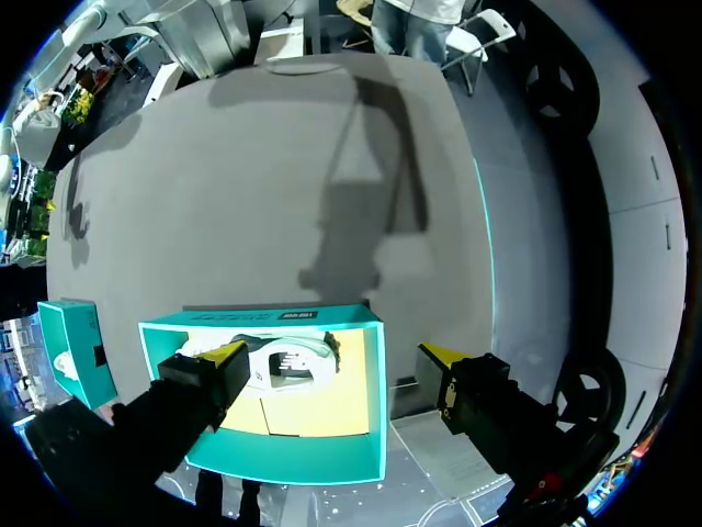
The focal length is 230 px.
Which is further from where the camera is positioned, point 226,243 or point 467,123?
point 467,123

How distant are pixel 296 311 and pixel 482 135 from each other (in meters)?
1.798

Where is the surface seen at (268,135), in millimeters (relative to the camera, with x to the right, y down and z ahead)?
(-155, -261, 409)

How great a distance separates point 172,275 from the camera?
39.1 centimetres

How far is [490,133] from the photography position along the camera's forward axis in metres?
1.332

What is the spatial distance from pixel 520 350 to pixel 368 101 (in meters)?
1.858

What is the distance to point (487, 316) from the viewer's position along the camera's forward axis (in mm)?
419

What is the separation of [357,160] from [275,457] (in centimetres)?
59.5

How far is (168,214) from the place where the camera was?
39.4 cm

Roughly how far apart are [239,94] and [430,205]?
1.674 ft

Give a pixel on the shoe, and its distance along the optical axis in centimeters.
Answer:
(291,363), 34.6 centimeters

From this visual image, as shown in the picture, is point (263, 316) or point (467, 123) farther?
point (467, 123)

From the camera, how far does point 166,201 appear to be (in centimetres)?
39.5

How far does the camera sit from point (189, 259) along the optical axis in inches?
15.51

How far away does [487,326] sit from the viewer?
41.8cm

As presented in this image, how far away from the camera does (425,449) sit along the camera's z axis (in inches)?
10.35

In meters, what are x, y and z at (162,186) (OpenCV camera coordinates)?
(-0.418, -0.178, 0.395)

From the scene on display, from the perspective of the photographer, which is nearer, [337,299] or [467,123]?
[337,299]
